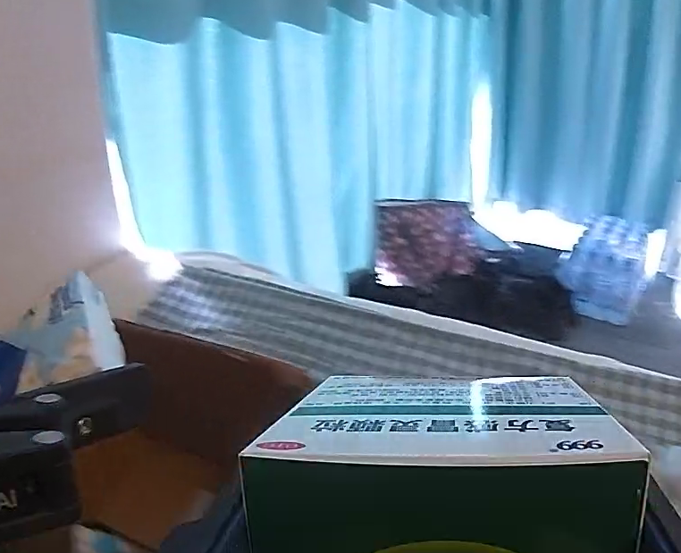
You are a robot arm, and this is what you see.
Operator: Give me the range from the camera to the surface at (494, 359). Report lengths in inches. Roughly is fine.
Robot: around 20 in
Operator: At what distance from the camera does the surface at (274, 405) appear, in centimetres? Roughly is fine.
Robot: around 36 cm
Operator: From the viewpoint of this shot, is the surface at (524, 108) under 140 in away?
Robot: yes
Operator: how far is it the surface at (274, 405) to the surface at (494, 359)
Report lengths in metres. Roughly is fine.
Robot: around 0.25 m
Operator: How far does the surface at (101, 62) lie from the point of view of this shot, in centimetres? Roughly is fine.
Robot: around 68 cm
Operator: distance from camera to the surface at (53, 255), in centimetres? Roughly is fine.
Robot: around 69 cm
